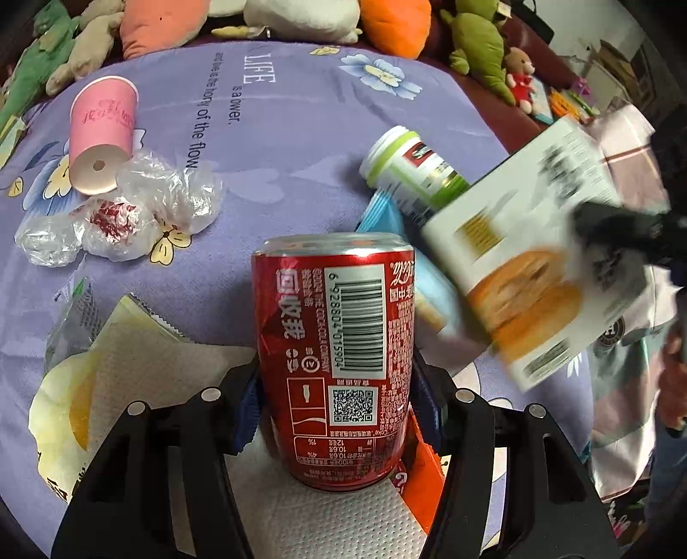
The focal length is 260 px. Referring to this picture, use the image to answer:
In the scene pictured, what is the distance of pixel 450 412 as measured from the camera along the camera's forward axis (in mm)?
69

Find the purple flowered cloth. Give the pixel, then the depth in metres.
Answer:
[296,129], 0.205 metres

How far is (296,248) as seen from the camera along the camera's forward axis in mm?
69

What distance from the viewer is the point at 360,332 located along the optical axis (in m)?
0.072

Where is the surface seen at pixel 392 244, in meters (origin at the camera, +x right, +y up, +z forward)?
(0.016, 0.010, 0.076)

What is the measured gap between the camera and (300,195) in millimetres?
177

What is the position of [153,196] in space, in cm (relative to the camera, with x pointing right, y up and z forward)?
(-10.1, 4.6, 11.5)

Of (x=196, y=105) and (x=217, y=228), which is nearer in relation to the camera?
(x=217, y=228)

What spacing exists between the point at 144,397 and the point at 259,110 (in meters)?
0.244

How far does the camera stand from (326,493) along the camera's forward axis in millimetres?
78

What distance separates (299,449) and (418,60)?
965 mm

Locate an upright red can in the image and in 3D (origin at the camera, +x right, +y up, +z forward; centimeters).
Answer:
(335,357), at (0.0, -2.2, 7.3)

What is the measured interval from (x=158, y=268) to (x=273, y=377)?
110 mm

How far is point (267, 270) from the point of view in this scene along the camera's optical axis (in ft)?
0.237

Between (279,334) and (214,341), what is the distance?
74 mm

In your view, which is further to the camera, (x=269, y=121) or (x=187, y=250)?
(x=269, y=121)

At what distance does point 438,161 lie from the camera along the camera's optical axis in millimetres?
151

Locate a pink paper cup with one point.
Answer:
(103, 133)

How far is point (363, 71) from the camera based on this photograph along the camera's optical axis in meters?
0.290

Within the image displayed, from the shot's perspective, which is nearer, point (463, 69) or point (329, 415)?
point (329, 415)
